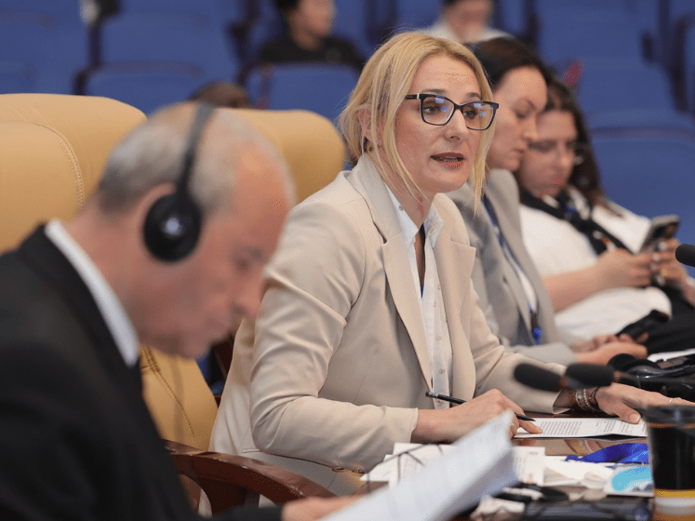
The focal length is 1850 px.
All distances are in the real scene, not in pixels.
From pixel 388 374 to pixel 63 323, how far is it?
64.6 inches

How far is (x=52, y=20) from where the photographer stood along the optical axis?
30.5 ft

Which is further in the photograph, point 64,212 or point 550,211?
point 550,211

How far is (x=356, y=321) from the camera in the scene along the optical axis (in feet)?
10.9

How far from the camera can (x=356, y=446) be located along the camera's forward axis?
9.91 ft

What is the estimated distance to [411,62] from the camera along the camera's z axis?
354 cm

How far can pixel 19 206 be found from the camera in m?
2.76

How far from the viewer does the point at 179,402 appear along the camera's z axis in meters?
3.70

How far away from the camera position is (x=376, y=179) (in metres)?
3.58

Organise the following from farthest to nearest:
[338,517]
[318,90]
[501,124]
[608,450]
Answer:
1. [318,90]
2. [501,124]
3. [608,450]
4. [338,517]

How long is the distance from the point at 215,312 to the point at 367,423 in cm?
116

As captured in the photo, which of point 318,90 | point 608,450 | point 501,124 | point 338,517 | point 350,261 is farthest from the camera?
point 318,90

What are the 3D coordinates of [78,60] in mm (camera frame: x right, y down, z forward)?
(-1302, -967, 8947)

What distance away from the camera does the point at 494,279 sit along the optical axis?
4658 millimetres

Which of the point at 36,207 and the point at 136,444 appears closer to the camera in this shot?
the point at 136,444

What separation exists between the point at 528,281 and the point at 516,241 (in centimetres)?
12

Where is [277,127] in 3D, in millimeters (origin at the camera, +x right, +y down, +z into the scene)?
(-170, -322, 4495)

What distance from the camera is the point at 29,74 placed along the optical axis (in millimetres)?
7900

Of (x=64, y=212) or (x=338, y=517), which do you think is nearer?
(x=338, y=517)

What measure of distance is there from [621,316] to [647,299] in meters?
0.13

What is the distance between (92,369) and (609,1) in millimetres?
9476

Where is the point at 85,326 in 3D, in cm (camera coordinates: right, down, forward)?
(-26, 6, 181)

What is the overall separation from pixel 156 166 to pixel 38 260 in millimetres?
155
